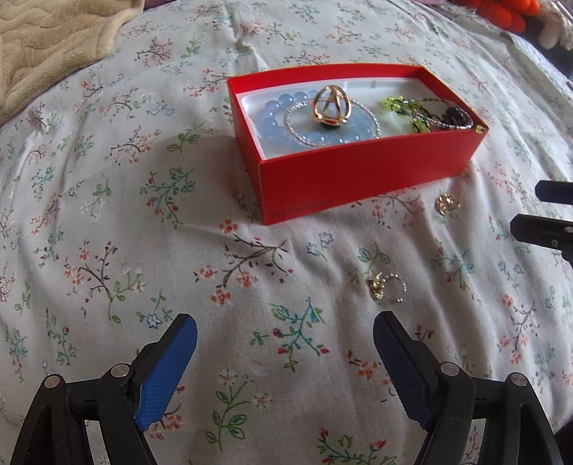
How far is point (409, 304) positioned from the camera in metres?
0.15

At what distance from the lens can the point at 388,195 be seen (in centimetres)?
17.8

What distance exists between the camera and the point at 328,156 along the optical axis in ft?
0.42

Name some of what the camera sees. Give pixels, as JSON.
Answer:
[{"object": "silver ring", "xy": [387, 286]}]

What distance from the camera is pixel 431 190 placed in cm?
18.4

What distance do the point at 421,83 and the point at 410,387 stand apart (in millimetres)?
243

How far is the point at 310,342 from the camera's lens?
136 mm

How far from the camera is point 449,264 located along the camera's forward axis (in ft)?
0.52

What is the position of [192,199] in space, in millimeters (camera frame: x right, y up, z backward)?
(-65, 28, -171)

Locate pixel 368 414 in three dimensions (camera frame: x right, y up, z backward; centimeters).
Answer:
(4.5, -9.6, -11.7)

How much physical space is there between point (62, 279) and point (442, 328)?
27.6 centimetres

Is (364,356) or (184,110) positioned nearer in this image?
(364,356)

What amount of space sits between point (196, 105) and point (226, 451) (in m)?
0.27

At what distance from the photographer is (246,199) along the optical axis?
0.17 m

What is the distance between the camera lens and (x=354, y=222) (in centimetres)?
17.3

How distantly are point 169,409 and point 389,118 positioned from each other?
241 millimetres

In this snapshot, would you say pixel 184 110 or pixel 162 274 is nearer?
pixel 162 274

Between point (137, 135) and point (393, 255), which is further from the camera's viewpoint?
point (137, 135)
